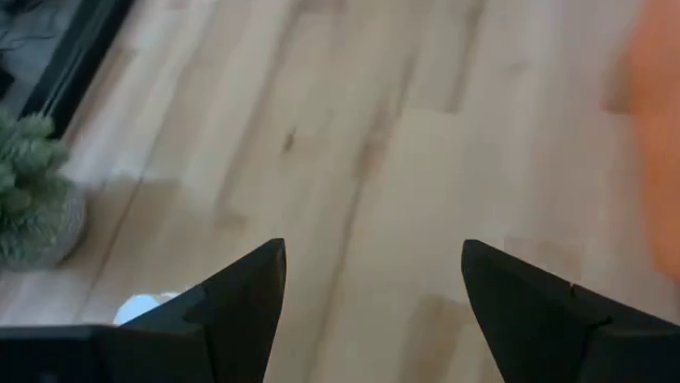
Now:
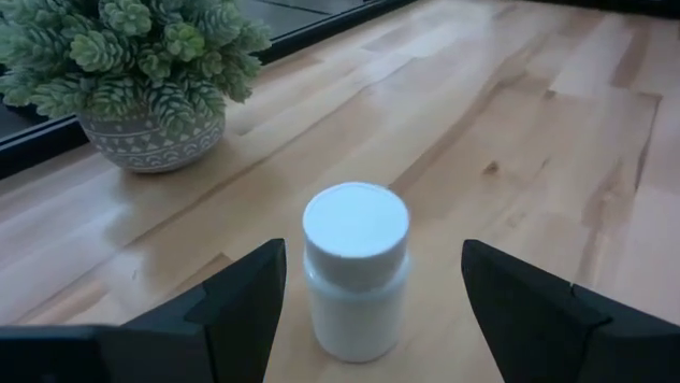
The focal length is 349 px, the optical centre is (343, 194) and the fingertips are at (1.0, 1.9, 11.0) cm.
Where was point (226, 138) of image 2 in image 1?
[92, 199]
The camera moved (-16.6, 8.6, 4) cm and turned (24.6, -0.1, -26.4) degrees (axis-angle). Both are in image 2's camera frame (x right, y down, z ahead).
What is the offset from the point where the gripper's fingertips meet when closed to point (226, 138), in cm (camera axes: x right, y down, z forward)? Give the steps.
Same point in image 1: (92, 199)
Lens distortion: small
With the camera's turn undone = (92, 199) rotated by (-24.6, 0.1, 26.4) degrees = (76, 231)
Disparity in x = 76 - 226 = -150 px
Pixels from centre = 76 - 343 = -267 px
Depth = (focal length · move right - pixels from centre · move ahead) / disparity = (349 · (-16.6) - (-267) · 4) / (-150) = (-5793.4 - (-1068)) / (-150) = -4725.4 / (-150) = 31.5 cm
Right of the camera = (x - centre x) · depth / focal length = (226 - 343) · 31.5 / 349 = -10.6 cm
Down from the camera = (y - centre y) · depth / focal length = (138 - 194) · 31.5 / 349 = -5.1 cm
From the fingertips = (right, down, depth) - fingertips = (-10.6, -5.1, 31.5) - (1.0, 1.9, 11.0) = (-11.6, -7.0, 20.5) cm
Between the fingers? no
